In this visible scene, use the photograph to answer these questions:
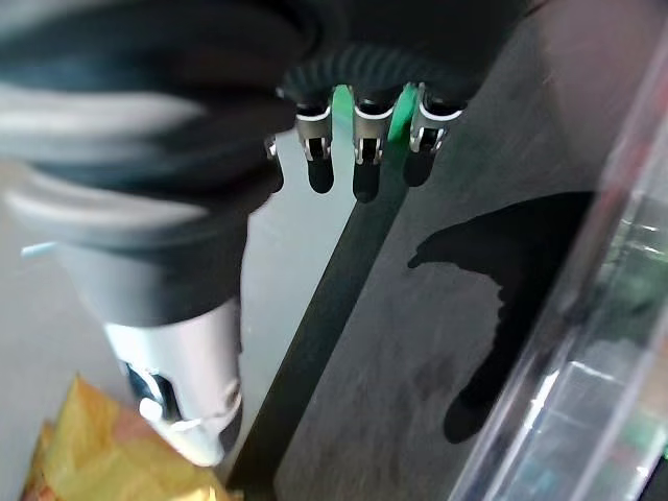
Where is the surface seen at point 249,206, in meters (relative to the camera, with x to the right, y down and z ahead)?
(-0.013, -0.012, 0.064)

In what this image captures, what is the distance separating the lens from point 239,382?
94 mm

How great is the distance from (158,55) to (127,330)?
0.180 feet

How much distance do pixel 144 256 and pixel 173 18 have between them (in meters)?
0.037

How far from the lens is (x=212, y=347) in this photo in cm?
8.0

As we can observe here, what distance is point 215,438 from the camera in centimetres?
9.4

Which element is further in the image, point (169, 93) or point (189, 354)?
point (189, 354)

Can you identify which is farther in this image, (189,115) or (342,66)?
(342,66)

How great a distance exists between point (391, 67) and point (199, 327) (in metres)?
0.072

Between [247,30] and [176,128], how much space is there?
0.054ft

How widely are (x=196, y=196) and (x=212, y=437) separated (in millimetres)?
71

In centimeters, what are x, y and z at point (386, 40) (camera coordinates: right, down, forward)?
(1.3, -4.3, 6.2)

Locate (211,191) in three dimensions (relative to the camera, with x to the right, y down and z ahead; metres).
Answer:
(-0.019, -0.014, 0.060)

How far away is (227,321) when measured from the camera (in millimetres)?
80

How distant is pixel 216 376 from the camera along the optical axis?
8.4cm

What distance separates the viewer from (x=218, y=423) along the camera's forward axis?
91 millimetres

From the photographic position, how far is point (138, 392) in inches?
3.27

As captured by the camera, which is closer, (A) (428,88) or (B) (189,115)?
(B) (189,115)

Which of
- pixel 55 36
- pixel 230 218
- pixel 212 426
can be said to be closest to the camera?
pixel 55 36

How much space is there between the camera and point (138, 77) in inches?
1.70

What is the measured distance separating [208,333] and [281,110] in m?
0.051

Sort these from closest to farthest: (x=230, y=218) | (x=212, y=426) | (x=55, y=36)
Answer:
(x=55, y=36)
(x=230, y=218)
(x=212, y=426)

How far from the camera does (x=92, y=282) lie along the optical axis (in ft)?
0.209
